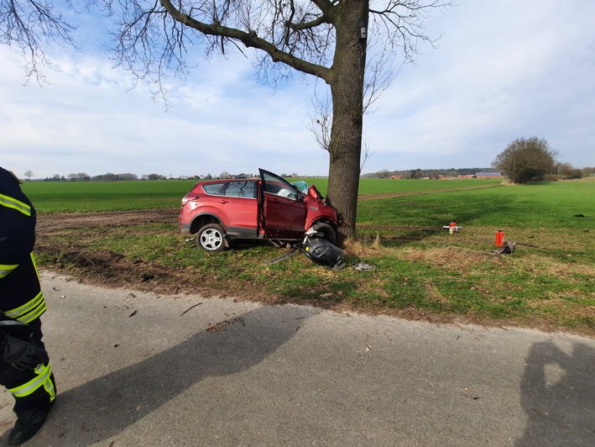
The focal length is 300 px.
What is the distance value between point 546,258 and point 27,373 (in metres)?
9.04

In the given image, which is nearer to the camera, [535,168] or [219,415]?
[219,415]

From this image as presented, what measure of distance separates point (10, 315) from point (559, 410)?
398 centimetres

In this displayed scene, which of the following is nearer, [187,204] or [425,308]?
[425,308]

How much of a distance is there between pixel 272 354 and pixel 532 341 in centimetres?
277

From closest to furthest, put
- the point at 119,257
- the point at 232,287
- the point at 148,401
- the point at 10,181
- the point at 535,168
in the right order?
the point at 10,181
the point at 148,401
the point at 232,287
the point at 119,257
the point at 535,168

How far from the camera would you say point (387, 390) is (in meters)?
2.49

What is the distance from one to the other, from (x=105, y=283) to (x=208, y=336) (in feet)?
9.37

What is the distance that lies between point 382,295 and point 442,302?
2.67 ft

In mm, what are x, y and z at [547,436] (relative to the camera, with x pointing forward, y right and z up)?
(2034, 1670, -1422)

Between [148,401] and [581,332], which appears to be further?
[581,332]

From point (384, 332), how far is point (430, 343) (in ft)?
1.58

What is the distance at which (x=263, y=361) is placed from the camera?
9.48 ft

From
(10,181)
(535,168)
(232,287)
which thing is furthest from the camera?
(535,168)

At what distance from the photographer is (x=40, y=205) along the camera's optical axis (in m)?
22.0

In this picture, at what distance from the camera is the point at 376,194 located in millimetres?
41428

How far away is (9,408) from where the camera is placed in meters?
2.31

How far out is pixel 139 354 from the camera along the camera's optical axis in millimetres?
3034

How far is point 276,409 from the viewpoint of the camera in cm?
228

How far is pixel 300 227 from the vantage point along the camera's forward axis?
7363 millimetres

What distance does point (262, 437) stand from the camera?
6.69 ft

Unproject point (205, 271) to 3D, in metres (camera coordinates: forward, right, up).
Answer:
(5.65, -1.72, -0.90)

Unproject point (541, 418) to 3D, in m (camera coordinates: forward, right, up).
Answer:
(2.20, 1.76, -1.40)
